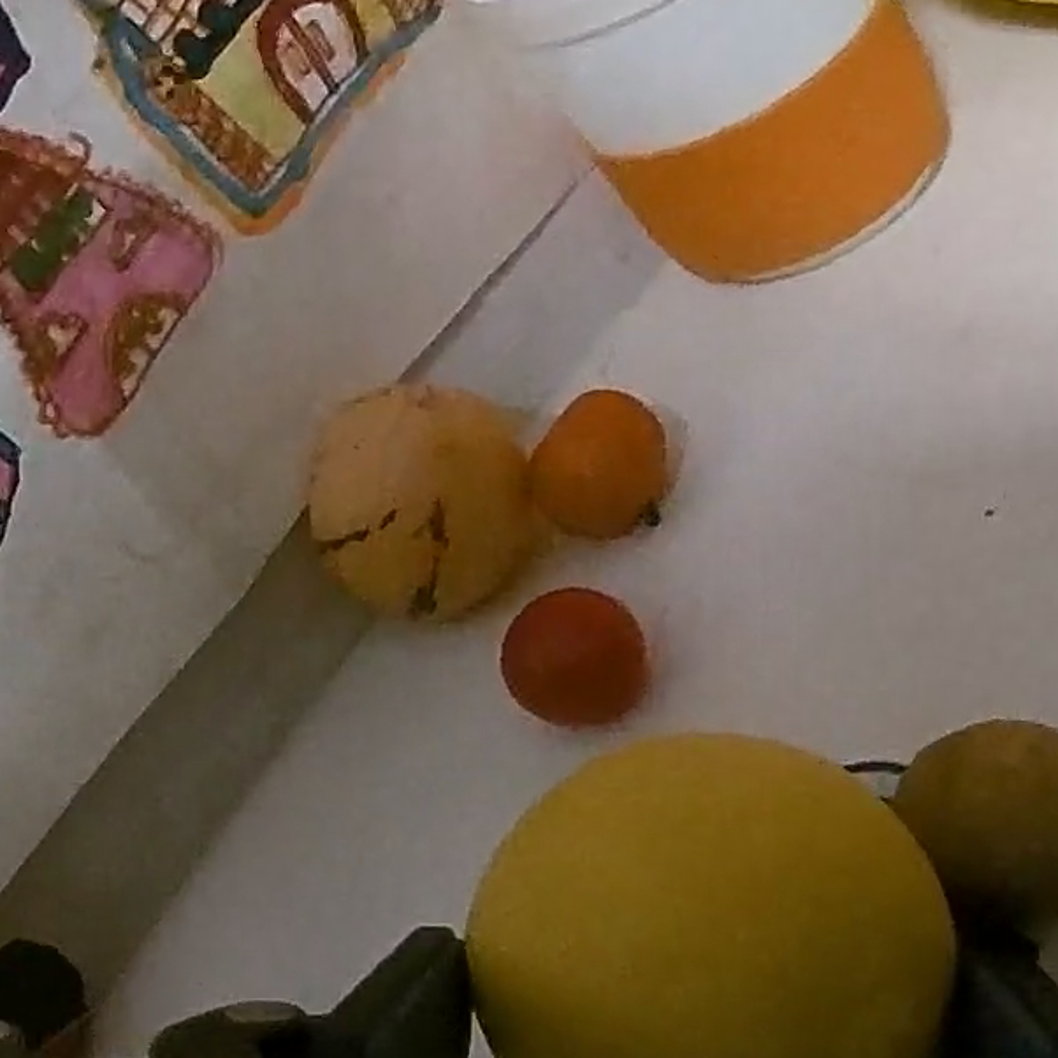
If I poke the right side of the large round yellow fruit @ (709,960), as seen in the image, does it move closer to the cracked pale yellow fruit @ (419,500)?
yes
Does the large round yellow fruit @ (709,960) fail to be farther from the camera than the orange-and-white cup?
yes
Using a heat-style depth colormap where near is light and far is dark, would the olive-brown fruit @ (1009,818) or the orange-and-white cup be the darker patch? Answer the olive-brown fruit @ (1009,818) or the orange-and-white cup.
the orange-and-white cup
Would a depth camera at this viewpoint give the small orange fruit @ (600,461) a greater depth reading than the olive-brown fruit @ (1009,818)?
yes
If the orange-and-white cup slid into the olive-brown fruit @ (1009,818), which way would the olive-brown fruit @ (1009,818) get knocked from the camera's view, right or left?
right
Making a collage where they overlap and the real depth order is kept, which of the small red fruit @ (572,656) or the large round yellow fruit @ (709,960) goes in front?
the large round yellow fruit
